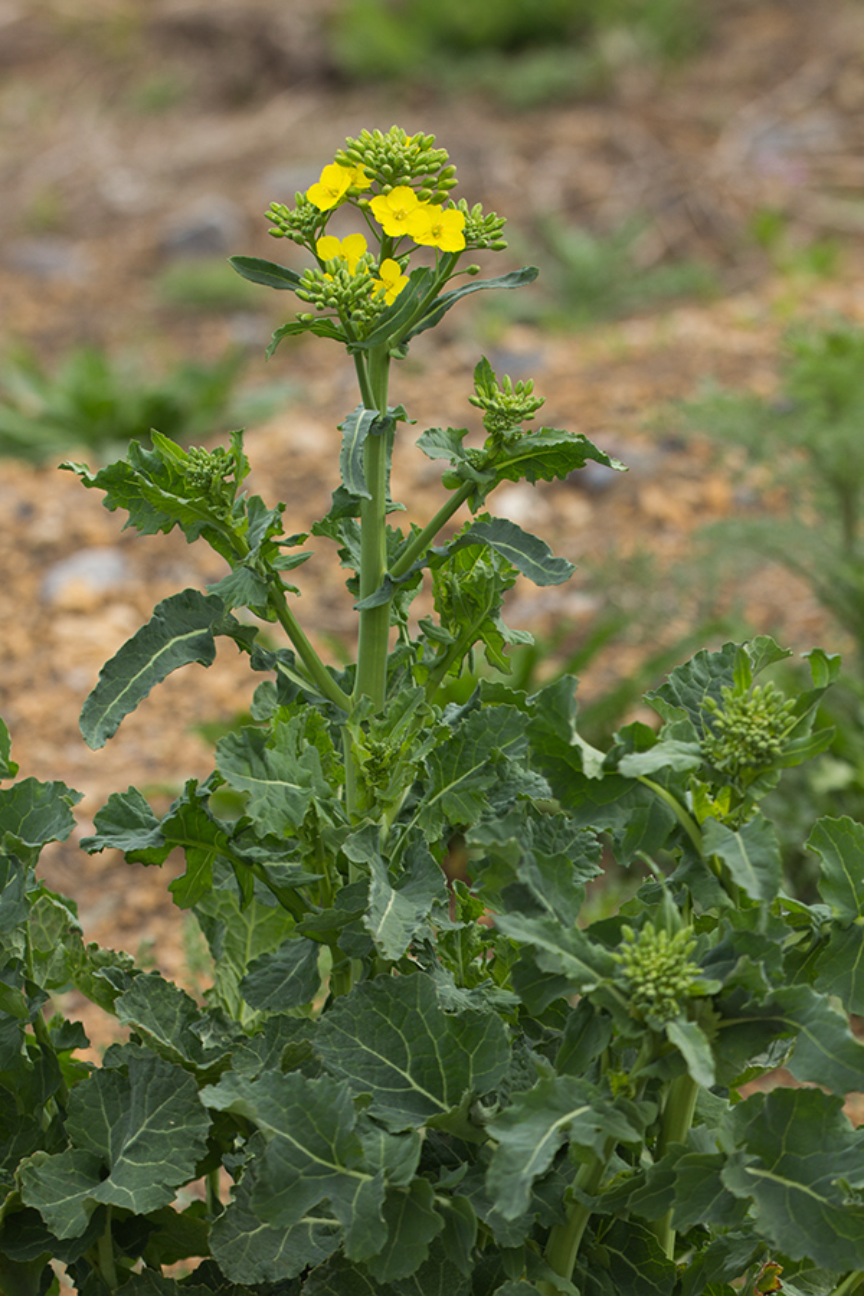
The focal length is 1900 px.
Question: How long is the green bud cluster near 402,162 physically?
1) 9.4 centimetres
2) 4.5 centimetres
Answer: 2)

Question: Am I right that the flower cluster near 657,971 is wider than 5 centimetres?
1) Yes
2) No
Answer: 2)

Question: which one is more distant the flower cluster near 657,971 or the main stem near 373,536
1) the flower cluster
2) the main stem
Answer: 2)

